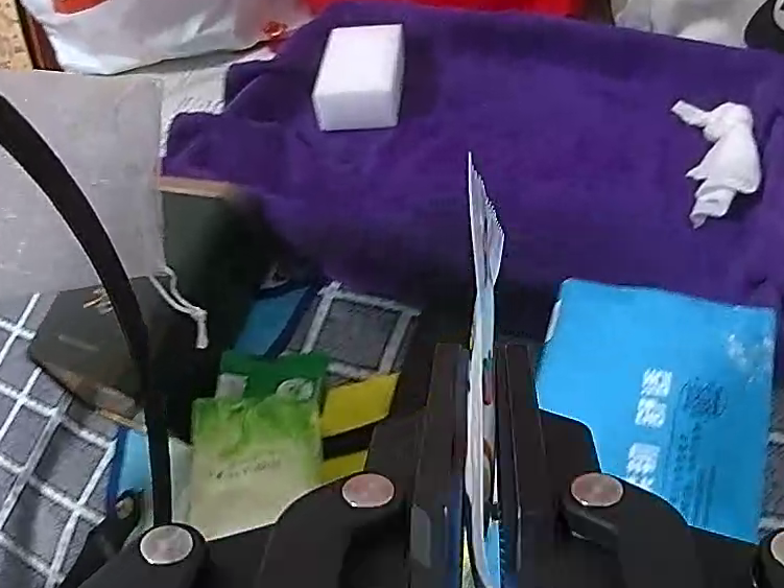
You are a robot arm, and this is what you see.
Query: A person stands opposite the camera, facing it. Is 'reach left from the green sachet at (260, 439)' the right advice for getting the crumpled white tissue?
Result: yes
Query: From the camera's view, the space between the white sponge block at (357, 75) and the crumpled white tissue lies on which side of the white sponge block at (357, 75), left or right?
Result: right
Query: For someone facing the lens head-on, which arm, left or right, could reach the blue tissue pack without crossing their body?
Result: left
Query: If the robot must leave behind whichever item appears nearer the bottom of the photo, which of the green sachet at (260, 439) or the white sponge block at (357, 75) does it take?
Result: the white sponge block
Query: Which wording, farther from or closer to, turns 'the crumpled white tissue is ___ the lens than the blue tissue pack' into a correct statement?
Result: farther from
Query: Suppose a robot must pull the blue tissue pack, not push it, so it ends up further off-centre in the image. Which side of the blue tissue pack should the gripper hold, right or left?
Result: right
